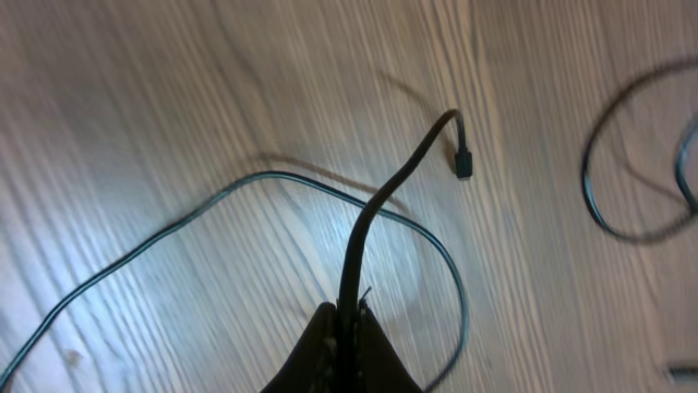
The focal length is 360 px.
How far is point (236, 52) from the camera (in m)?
0.231
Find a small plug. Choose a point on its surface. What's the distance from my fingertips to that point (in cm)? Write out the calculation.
Where the fingertips would meet: at (346, 322), depth ≈ 9.5 cm
Small plug: at (464, 156), depth ≈ 26.9 cm
Forward = object depth − fingertip depth = 26.9 − 9.5 = 17.4 cm
Right of the fingertips ≈ 8.8 cm
Down from the fingertips ≈ -6.5 cm
Straight-line distance = √(forward² + right² + down²) = √(17.4² + 8.8² + (-6.5)²) = 20.6 cm
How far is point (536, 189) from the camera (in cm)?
29.0
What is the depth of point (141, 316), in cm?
24.9
